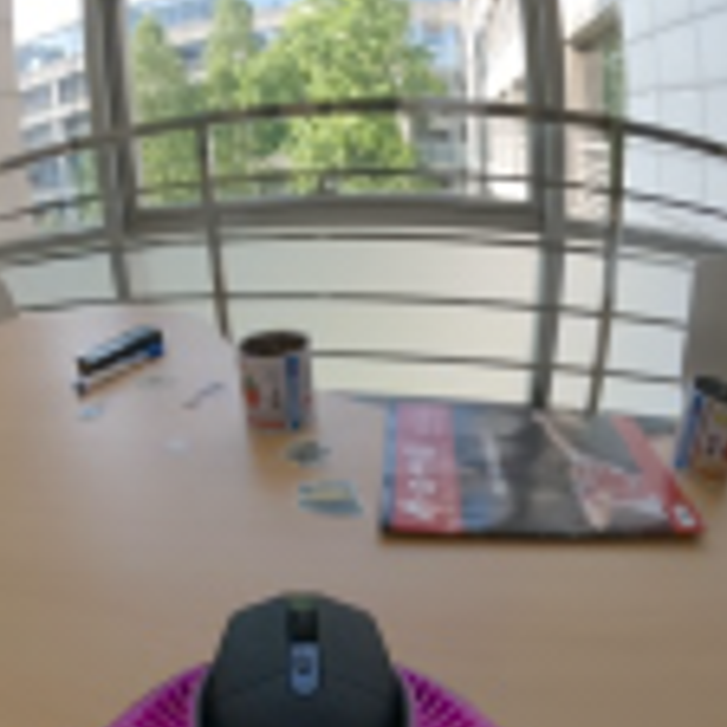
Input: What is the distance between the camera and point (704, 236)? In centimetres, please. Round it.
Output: Somewhere near 164 cm.
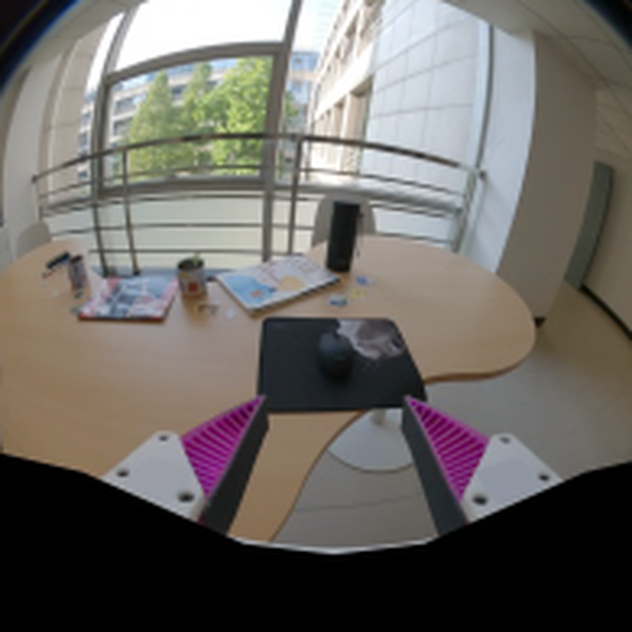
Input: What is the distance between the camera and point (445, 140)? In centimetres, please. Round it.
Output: Somewhere near 182 cm.
